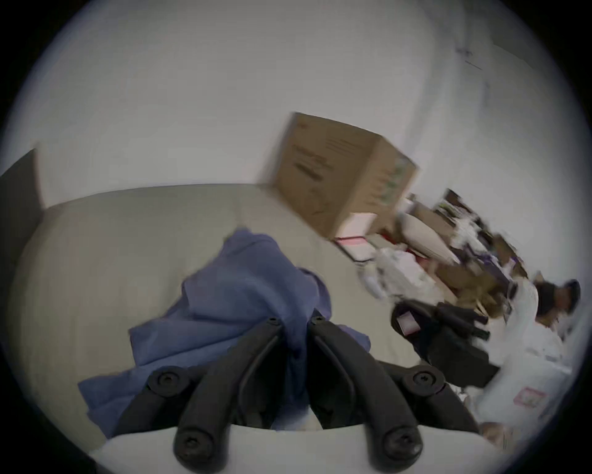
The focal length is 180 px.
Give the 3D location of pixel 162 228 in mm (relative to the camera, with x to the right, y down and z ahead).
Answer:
(-474, -32, 504)

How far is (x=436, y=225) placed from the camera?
1.193 metres

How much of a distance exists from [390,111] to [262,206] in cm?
146.0

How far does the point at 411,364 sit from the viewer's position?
1.189ft

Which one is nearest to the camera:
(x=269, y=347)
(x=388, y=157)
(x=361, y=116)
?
(x=269, y=347)

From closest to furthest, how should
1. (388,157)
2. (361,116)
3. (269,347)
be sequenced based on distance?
(269,347)
(388,157)
(361,116)

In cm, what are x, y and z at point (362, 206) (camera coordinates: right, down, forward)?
(29.1, -13.7, 73.5)

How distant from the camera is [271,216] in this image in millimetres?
794

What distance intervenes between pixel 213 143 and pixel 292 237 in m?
0.631

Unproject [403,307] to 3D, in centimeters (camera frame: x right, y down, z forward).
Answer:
(10.8, 7.1, 14.8)

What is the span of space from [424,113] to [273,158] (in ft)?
6.001

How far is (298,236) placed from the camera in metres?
0.733

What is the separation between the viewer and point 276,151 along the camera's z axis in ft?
3.233

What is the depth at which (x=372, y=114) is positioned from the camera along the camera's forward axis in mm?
1128

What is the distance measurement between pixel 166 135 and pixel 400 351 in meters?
1.248

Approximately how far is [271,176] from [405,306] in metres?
1.082

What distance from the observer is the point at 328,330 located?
80 millimetres

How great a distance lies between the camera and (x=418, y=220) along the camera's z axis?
1054mm

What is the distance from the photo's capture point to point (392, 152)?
1.966ft

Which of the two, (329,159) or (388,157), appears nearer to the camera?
(388,157)

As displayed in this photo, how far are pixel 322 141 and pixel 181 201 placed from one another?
69.6 cm

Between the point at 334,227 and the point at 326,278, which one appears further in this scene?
the point at 334,227

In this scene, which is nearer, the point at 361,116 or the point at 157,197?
the point at 157,197
